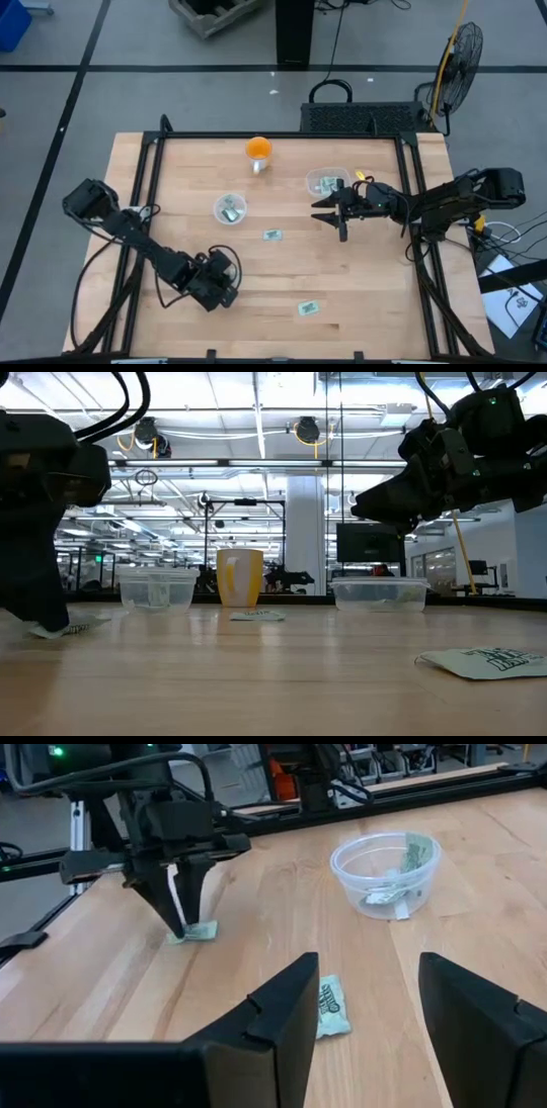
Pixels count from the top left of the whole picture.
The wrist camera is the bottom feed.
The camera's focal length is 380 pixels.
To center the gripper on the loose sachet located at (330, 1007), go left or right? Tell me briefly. Left, that's it.
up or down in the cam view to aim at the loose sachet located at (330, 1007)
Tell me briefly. Go down.
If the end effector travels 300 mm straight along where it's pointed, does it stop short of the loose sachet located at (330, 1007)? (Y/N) N
